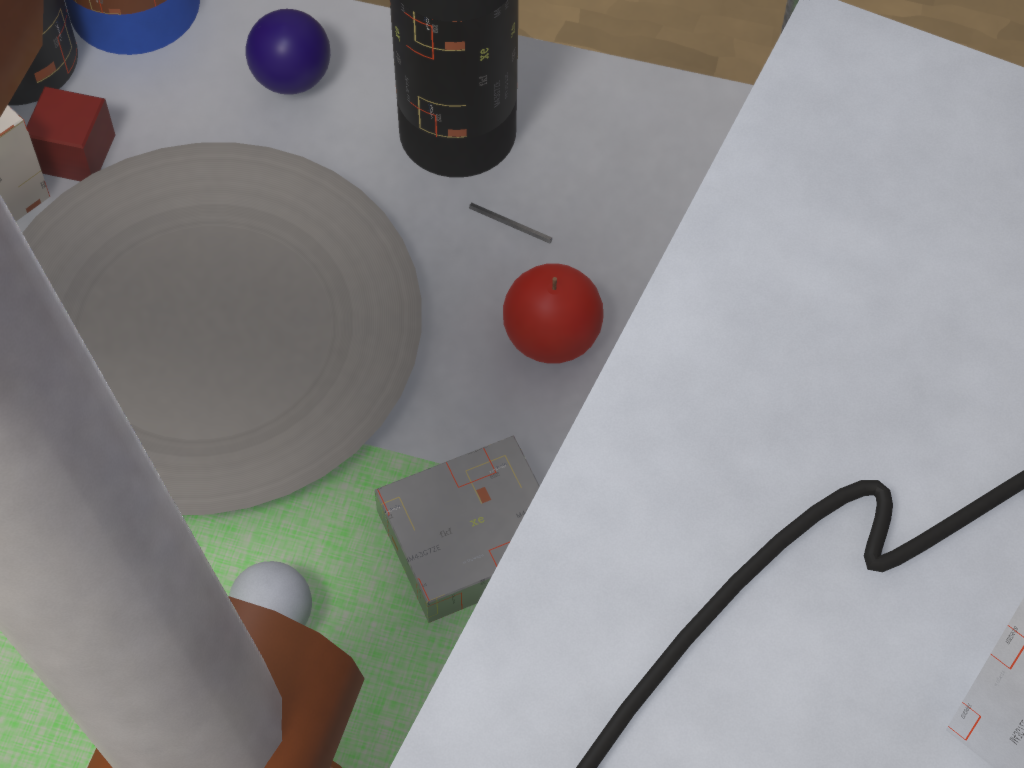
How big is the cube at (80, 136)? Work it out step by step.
Physical span ~ 5.6 cm
Edge pixels: (26, 126), (111, 143)
Span in the image = sqrt((111 - 26)**2 + (143 - 126)**2) = 87 px
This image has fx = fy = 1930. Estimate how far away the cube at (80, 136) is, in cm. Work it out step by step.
Depth = focal length * physical span / span in the image = 1930 * 5.6 / 87 = 124.2 cm
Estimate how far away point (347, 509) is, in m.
1.109
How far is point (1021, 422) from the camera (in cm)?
77.0
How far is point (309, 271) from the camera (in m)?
1.186
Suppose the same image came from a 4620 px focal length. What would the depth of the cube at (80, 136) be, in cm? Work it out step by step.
Depth = focal length * physical span / span in the image = 4620 * 5.6 / 87 = 297.4 cm
